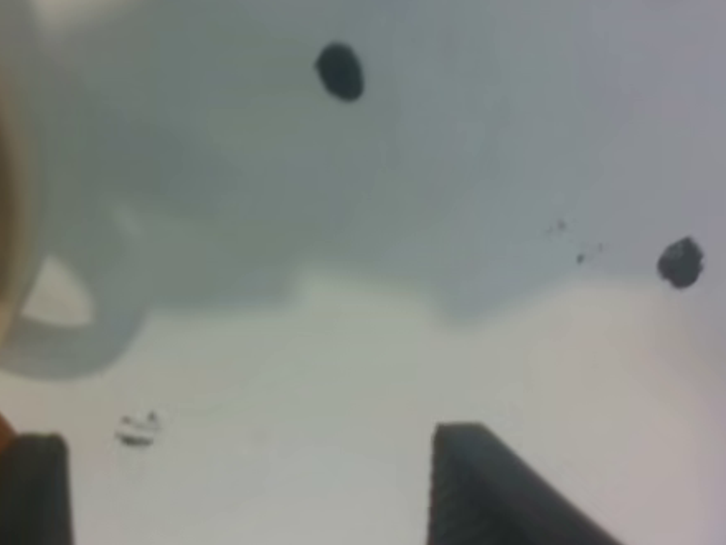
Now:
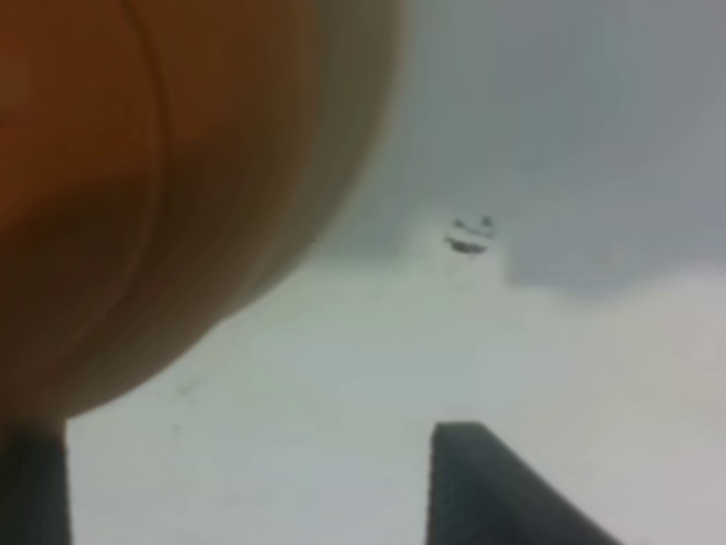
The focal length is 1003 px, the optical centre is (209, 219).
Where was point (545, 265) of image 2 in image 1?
[205, 453]
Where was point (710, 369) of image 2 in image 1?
[360, 535]
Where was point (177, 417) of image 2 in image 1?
out of view
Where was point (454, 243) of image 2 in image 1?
[123, 437]
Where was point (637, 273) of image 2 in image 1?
[287, 455]
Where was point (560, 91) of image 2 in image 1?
[200, 302]
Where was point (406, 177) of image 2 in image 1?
[70, 382]
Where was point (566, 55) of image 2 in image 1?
[202, 270]
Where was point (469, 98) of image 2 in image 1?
[120, 310]
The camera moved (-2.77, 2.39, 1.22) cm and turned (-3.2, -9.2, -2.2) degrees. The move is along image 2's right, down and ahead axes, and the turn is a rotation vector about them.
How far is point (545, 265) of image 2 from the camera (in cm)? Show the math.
Match in image 1: (205, 453)
Lens distortion: small
Corrected for the turn = (205, 453) rotated by (3.2, 9.2, 2.2) degrees = (358, 400)
Shift in x = 358 - 545 = -187 px
Pixels from centre = 358 - 209 = 149 px
Depth = (focal length * move right - pixels from centre * move ahead) / shift = (1003 * (-2.77) - 149 * 1.22) / (-187) = (-2778.31 - 181.78) / (-187) = -2960.09 / (-187) = 15.8 cm
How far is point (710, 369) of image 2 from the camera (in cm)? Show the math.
Match in image 1: (360, 535)
Lens distortion: small
Corrected for the turn = (360, 535) rotated by (3.2, 9.2, 2.2) degrees = (515, 494)
Shift in x = 515 - 710 = -195 px
Pixels from centre = 515 - 209 = 306 px
Depth = (focal length * move right - pixels from centre * move ahead) / shift = (1003 * (-2.77) - 306 * 1.22) / (-195) = (-2778.31 - 373.32) / (-195) = -3151.63 / (-195) = 16.2 cm
